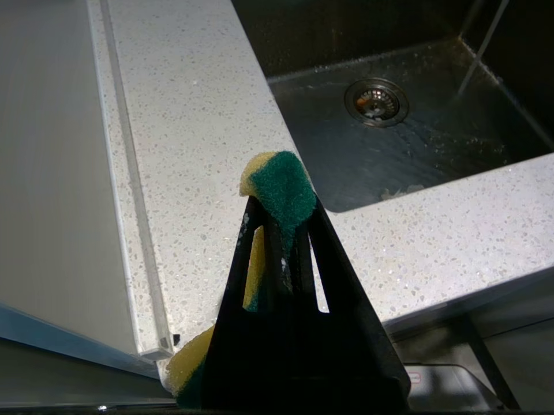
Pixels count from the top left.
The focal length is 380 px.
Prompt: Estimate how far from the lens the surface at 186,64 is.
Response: Close to 17.0 in.

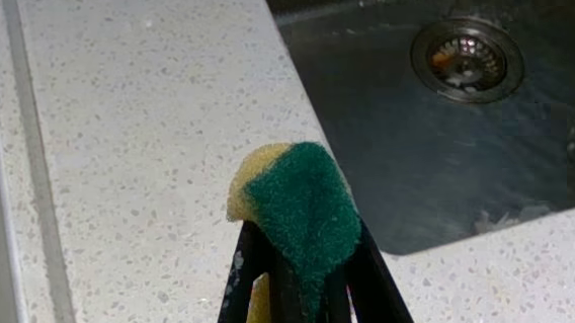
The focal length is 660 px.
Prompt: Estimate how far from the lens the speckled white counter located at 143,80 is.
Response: Close to 16.0 in.

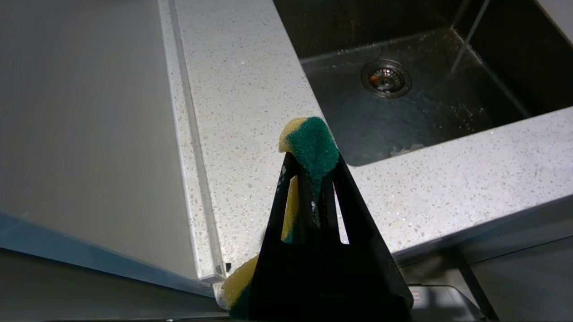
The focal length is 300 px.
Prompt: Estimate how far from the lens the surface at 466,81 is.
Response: Close to 27.4 in.

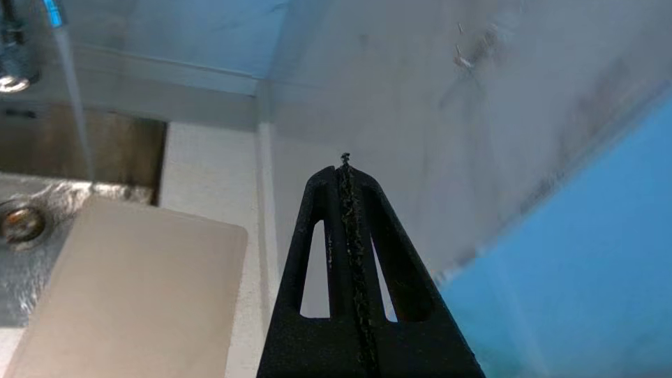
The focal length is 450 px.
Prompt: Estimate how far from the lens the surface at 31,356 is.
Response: Close to 19.0 in.

